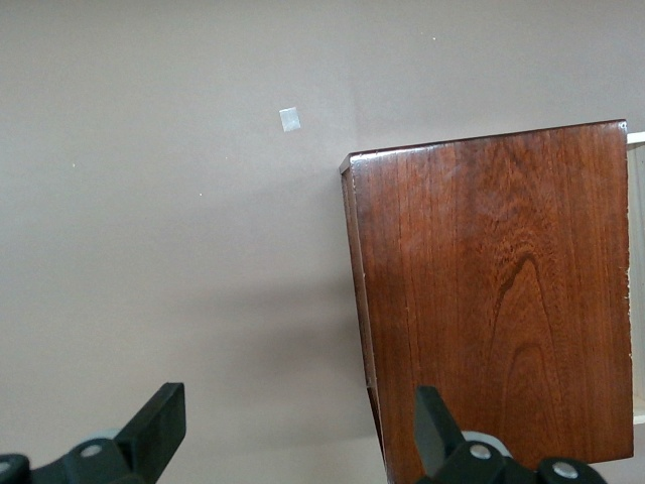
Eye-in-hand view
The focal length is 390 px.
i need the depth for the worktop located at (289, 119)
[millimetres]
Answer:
551mm
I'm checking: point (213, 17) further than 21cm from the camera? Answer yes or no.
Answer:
yes
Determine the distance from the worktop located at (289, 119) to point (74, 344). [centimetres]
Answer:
46.9cm
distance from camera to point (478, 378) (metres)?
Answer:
0.383m
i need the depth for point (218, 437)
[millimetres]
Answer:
612mm
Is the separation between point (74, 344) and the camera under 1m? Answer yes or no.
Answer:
yes
